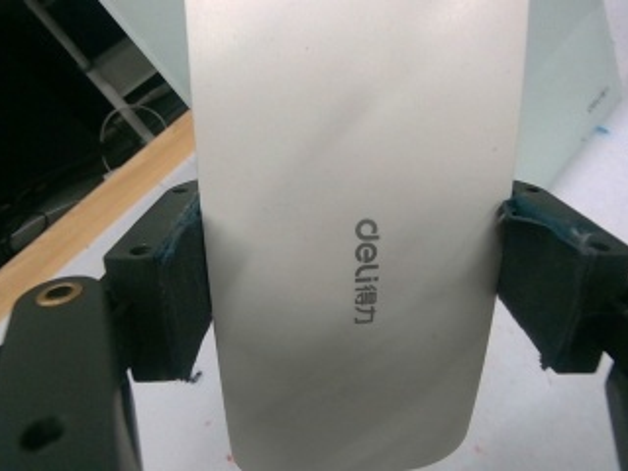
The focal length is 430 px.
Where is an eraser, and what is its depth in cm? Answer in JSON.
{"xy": [356, 197], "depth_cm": 8.9}
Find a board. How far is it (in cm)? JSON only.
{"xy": [570, 89], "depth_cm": 23.6}
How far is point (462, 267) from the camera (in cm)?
9.6
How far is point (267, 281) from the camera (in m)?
0.093
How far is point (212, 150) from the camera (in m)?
0.084
